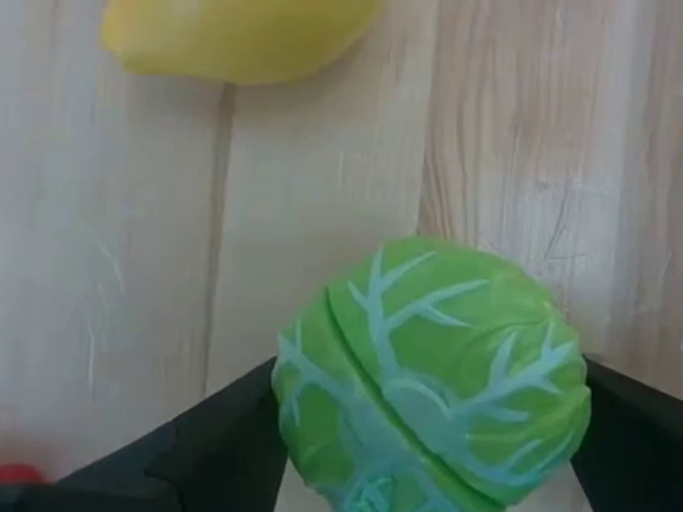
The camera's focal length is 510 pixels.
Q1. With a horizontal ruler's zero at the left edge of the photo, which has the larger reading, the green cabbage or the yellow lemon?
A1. The green cabbage.

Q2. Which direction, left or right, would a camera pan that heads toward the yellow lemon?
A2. Left.

